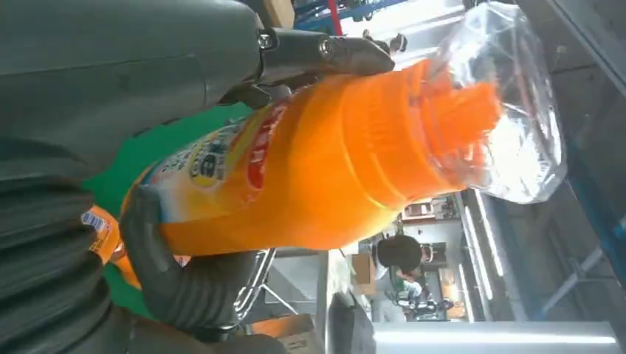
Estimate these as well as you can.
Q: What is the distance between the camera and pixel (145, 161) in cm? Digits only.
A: 52.5
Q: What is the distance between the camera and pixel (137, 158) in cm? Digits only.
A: 51.1
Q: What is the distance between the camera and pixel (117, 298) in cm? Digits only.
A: 42.0
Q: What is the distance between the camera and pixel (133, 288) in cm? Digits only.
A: 44.8
